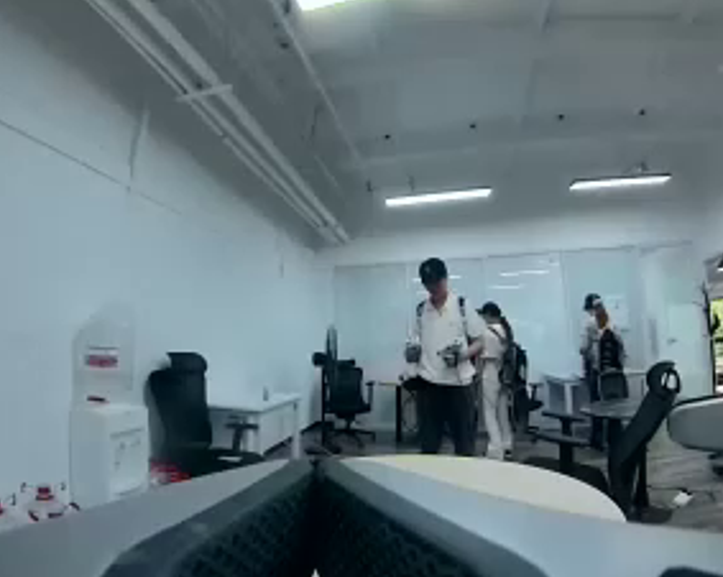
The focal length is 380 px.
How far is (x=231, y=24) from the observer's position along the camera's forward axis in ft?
7.969

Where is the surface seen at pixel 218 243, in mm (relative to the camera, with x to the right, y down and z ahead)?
(-1294, -404, 3347)

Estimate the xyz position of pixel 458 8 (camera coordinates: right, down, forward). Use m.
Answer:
(0.886, -2.378, 2.860)

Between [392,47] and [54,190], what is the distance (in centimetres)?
309.7

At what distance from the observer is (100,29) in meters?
1.939

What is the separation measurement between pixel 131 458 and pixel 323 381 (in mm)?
3009

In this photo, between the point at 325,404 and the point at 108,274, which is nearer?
the point at 108,274

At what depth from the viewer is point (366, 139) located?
15.868 ft

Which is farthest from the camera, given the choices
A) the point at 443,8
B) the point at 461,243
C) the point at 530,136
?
the point at 461,243

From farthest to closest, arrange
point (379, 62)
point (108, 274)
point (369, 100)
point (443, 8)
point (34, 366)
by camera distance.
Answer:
1. point (369, 100)
2. point (379, 62)
3. point (443, 8)
4. point (108, 274)
5. point (34, 366)

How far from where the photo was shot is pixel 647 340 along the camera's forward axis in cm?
455.1

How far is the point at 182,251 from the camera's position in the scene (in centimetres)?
281.8

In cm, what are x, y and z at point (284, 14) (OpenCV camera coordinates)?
(-45.2, -174.6, 209.8)

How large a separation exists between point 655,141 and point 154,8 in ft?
19.963

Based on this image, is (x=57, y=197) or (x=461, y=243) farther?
(x=461, y=243)

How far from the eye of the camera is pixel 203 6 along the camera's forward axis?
83.03 inches

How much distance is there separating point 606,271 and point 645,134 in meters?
1.983

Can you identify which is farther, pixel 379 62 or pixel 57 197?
pixel 379 62

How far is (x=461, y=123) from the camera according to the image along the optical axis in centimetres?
453.5

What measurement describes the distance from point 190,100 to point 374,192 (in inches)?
156.61

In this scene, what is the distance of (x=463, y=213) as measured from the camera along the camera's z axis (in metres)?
5.721

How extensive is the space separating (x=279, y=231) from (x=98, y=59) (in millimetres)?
3006

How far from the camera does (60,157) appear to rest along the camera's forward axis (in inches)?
67.14
